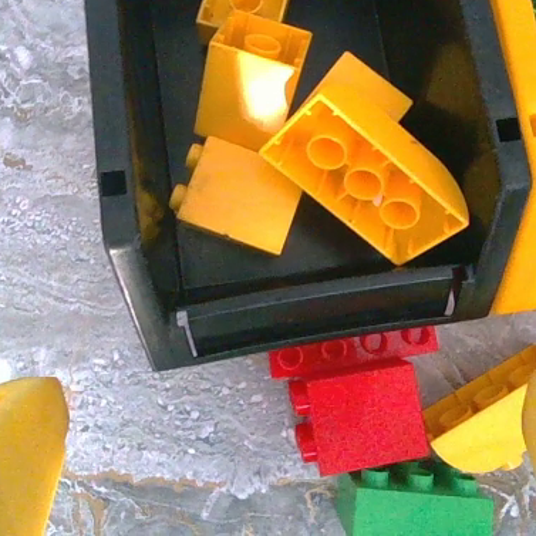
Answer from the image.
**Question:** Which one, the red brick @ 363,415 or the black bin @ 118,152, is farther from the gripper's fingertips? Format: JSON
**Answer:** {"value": "red brick"}

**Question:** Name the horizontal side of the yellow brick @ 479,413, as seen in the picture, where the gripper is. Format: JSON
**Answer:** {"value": "left"}

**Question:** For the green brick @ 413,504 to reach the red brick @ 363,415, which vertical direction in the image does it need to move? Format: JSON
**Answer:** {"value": "up"}

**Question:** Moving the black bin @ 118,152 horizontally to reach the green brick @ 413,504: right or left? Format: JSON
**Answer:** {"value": "right"}

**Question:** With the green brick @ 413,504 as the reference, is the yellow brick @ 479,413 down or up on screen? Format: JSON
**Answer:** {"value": "up"}

